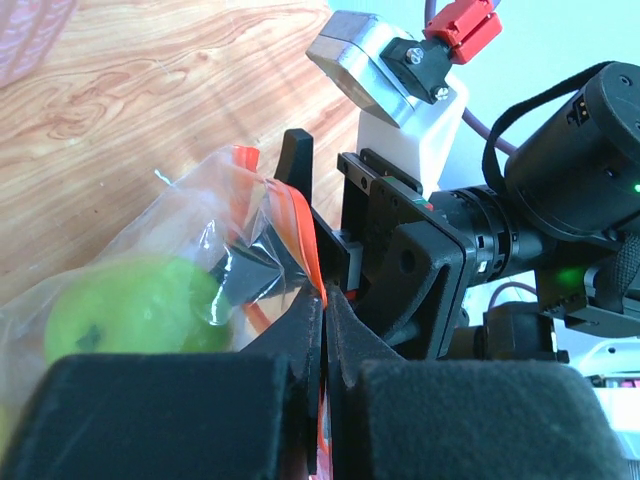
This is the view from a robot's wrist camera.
Question: Camera distance of the point at (257,75)? Reply in plain English.
Answer: That's 402 millimetres.

Question: How far does the point at (515,447) sit from the point at (610,257)? Reply in plain English.
Answer: About 216 millimetres apart.

Question: Checking: how far is the point at (551,59) from my camera right now? Reply in plain English.
Answer: The camera is 516 millimetres from the point at (551,59).

Question: Measure the point at (257,75) to the point at (578,393), straight line. Reply in plain English.
Answer: Close to 424 millimetres.

Question: What depth does the camera see the point at (578,393) at? Reply in plain English.
Answer: 33 millimetres, roughly.

